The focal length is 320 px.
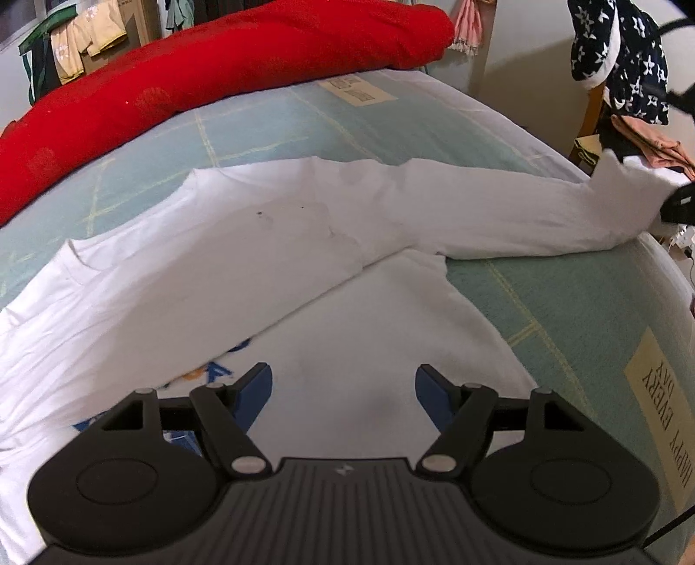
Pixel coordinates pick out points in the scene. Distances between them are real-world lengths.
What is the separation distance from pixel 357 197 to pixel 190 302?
0.164 m

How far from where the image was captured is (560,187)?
0.314m

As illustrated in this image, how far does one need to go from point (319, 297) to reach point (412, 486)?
0.167 meters

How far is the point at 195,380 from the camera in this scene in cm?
17.8

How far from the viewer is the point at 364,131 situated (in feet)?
1.222

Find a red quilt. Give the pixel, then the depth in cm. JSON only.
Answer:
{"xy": [217, 74], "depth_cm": 40.5}

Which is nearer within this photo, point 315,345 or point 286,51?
point 315,345

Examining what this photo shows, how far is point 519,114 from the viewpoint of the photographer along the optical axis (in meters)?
1.306

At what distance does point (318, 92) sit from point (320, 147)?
0.195 metres

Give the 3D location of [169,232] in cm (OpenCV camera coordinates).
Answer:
(-15.6, -4.9, 25.4)

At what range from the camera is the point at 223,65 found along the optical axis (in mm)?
400

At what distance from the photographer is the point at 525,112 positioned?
1.264 m

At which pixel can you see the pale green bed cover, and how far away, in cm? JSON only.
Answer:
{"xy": [543, 304], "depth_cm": 22.2}

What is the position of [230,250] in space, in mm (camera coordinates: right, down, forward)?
(-89, -29, 240)

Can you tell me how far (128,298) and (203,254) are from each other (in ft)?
0.237

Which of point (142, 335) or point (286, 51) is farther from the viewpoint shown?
point (286, 51)

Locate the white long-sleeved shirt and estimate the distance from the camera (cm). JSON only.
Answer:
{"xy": [304, 260], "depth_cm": 23.3}

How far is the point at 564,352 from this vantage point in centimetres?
19.7

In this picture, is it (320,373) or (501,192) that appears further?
(501,192)

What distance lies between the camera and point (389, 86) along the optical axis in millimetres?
483
